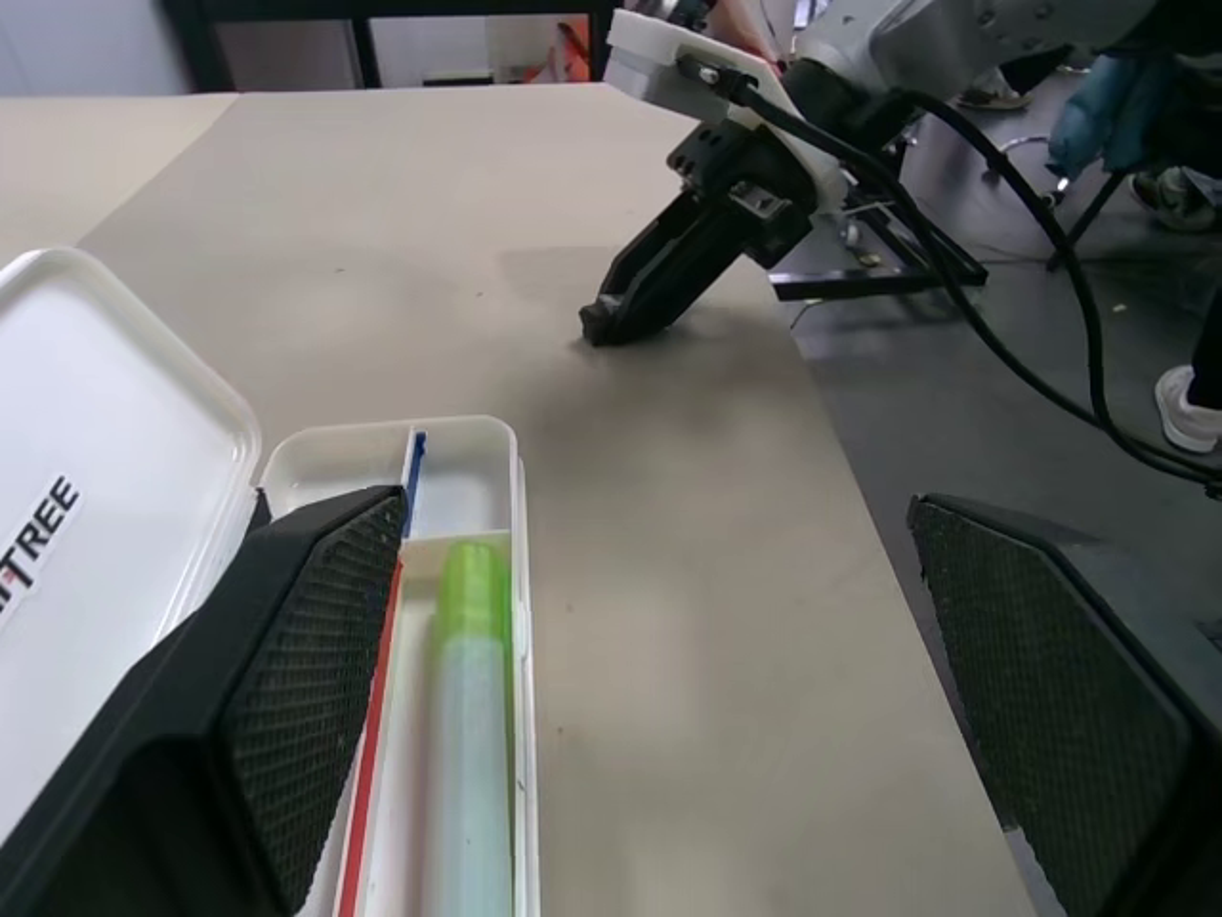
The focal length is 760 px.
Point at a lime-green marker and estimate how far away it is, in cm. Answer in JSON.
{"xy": [468, 879], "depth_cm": 16.3}
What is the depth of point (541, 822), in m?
0.18
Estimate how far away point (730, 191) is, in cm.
29.7
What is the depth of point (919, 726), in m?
0.20
